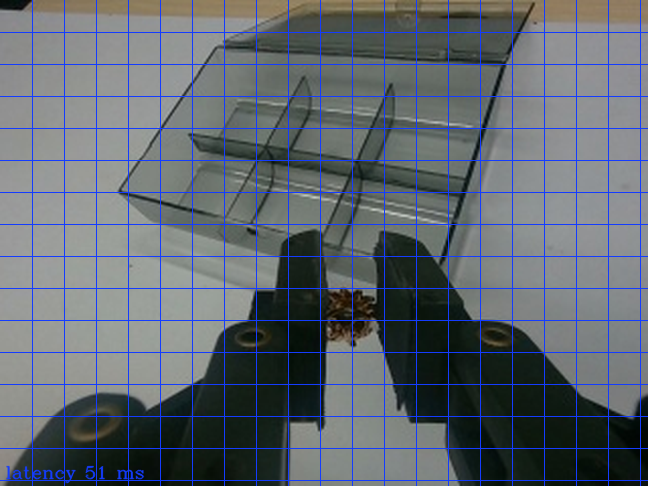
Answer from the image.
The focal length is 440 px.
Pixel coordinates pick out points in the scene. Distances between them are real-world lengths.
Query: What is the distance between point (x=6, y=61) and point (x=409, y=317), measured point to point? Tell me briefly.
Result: Approximately 56.1cm.
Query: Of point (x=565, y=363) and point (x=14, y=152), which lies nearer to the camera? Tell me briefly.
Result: Point (x=565, y=363), I think.
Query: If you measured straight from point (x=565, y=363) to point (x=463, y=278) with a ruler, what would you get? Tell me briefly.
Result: Best guess: 5.7cm.
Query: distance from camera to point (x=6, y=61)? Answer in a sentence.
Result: I'd estimate 45.9cm.
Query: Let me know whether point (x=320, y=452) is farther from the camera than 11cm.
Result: Yes.
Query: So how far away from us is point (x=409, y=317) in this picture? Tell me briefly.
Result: Estimated at 7.7cm.
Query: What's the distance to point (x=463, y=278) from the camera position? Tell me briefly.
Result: About 21.9cm from the camera.
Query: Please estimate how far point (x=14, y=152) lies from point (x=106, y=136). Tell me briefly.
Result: Around 9.5cm, point to point.
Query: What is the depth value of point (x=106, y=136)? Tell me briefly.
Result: Depth: 34.8cm.
